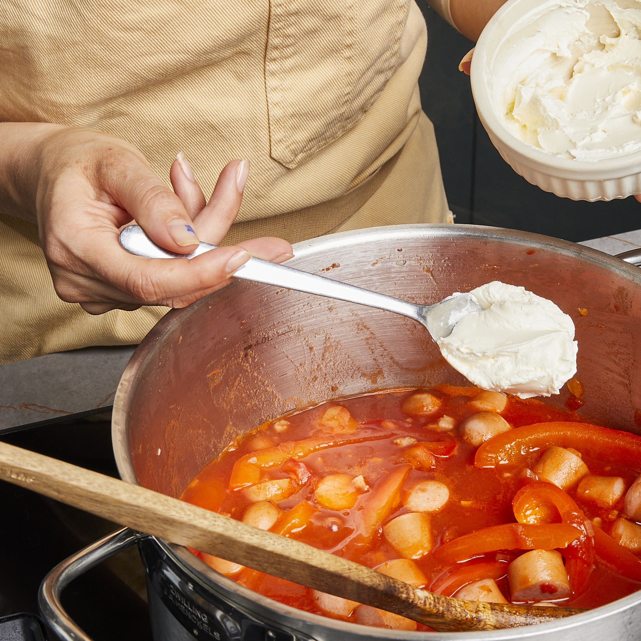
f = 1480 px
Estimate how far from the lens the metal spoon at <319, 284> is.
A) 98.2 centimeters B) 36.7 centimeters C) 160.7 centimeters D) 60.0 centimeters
D) 60.0 centimeters
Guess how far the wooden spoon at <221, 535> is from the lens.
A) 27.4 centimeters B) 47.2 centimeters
B) 47.2 centimeters
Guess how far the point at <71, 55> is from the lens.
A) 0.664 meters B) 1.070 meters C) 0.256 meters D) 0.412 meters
A) 0.664 meters
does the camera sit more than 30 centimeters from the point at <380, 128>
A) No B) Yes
B) Yes
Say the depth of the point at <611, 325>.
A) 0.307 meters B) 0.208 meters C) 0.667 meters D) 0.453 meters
C) 0.667 meters
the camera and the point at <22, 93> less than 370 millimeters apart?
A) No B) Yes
A) No
